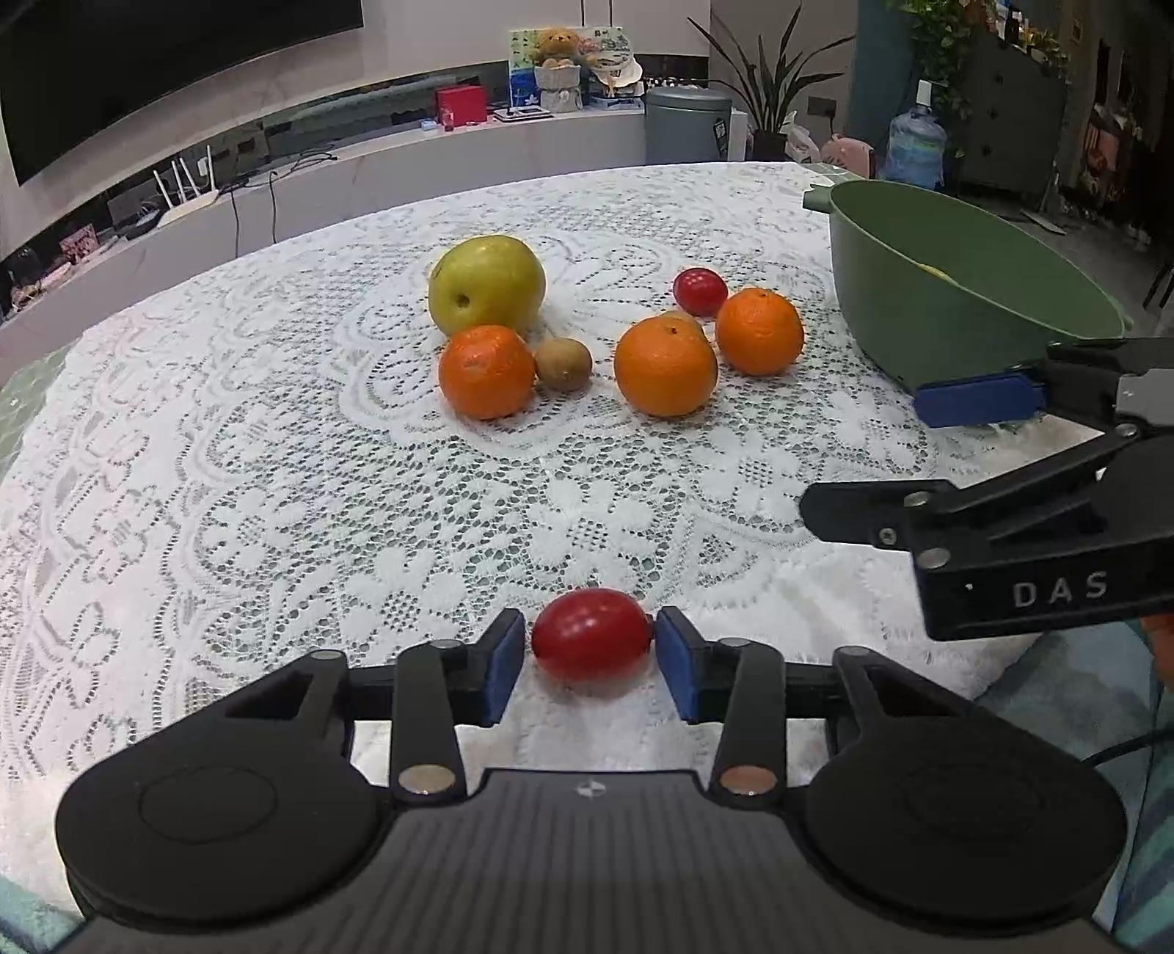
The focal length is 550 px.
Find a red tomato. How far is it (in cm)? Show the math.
Location: (593, 634)
Endpoints: (586, 588), (595, 679)
Size in pixels = sqrt((595 - 586)^2 + (679 - 588)^2) = 91 px
True size ≈ 2.6 cm
Distance from the camera = focal length * true size / size in pixels = 550 * 2.6 / 91 = 15.7 cm
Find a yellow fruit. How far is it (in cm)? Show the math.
Location: (564, 359)
Endpoints: (536, 365), (592, 365)
Size in pixels = 592 - 536 = 56 px
True size ≈ 2.6 cm
Distance from the camera = focal length * true size / size in pixels = 550 * 2.6 / 56 = 25.5 cm
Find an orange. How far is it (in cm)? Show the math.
Location: (486, 365)
Endpoints: (439, 381), (534, 362)
Size in pixels = sqrt((534 - 439)^2 + (381 - 362)^2) = 97 px
True size ≈ 4.3 cm
Distance from the camera = focal length * true size / size in pixels = 550 * 4.3 / 97 = 24.4 cm
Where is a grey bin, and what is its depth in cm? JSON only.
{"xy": [687, 124], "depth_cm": 124.4}
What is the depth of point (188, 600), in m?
0.181
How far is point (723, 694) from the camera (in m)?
0.101
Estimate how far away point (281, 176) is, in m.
1.135
